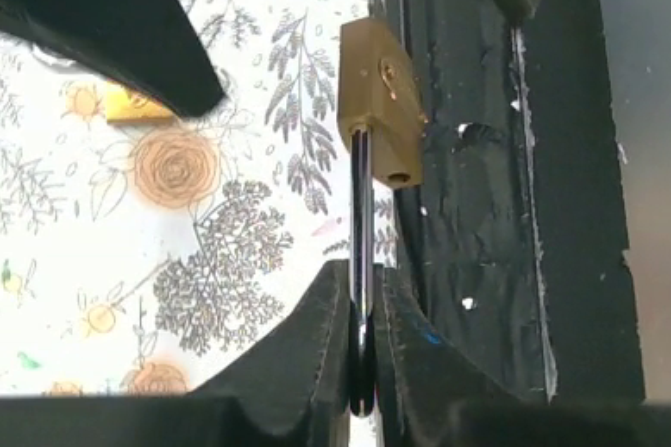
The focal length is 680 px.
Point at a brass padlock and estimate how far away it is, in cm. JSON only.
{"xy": [376, 95], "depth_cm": 13.4}
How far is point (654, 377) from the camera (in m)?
0.361
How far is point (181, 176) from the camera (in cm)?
32.6
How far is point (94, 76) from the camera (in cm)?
32.6
